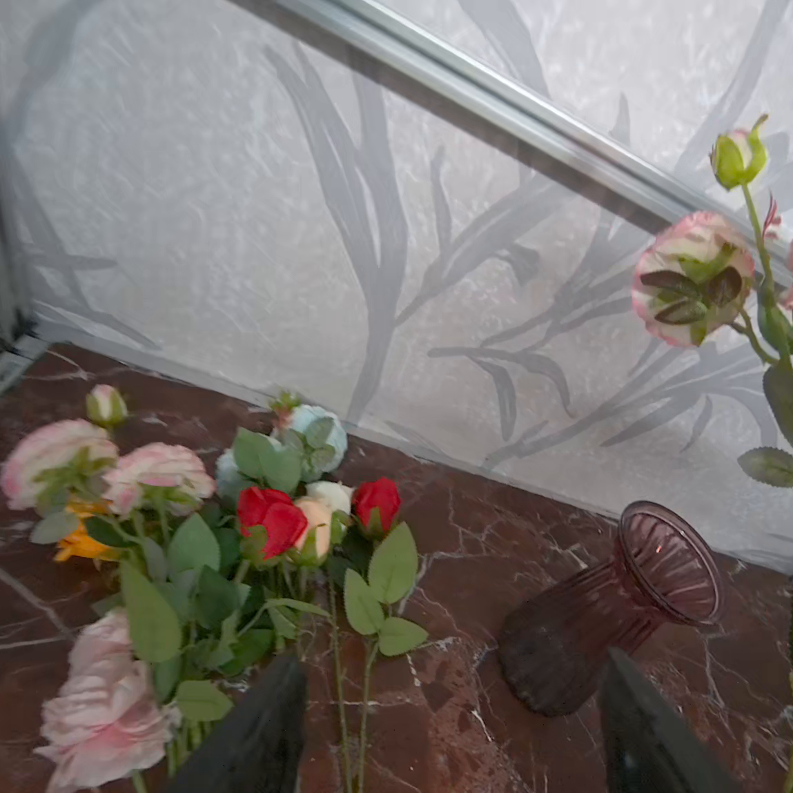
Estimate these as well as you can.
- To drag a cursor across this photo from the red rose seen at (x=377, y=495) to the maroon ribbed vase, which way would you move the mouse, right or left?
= right
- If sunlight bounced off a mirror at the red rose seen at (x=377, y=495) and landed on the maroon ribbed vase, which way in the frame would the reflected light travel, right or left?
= right
